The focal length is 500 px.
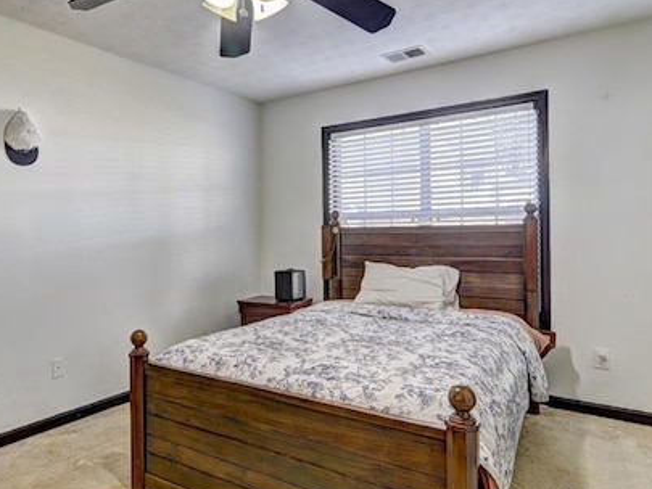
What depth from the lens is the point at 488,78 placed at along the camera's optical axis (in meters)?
3.67

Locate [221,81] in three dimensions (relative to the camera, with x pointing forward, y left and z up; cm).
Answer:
(401, 87, 135)

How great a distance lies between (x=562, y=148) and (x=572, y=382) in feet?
5.04

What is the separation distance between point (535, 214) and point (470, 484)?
236 centimetres

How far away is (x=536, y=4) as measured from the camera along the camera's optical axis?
2884mm

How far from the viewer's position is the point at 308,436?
178 centimetres

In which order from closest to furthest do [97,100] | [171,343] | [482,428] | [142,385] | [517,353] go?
[482,428] < [142,385] < [517,353] < [97,100] < [171,343]

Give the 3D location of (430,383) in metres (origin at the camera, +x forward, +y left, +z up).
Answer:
(1.78, -0.35, -0.48)

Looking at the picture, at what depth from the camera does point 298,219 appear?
4.54m

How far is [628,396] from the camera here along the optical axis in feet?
10.9

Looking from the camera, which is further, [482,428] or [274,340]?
[274,340]

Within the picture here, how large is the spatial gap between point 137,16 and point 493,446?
109 inches

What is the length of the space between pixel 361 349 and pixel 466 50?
2353mm

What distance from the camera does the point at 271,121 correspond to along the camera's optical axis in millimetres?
4690

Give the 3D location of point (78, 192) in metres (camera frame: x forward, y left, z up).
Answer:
(3.09, 1.62, 0.34)

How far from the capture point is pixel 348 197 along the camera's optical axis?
4.31 metres

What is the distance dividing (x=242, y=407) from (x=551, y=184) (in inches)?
103

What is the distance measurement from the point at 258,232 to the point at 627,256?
2911 millimetres

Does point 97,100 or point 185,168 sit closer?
point 97,100

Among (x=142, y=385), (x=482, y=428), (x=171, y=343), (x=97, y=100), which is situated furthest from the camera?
(x=171, y=343)

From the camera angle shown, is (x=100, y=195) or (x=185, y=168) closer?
(x=100, y=195)

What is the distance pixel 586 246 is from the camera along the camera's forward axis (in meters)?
3.41

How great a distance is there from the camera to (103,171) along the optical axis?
3.25m
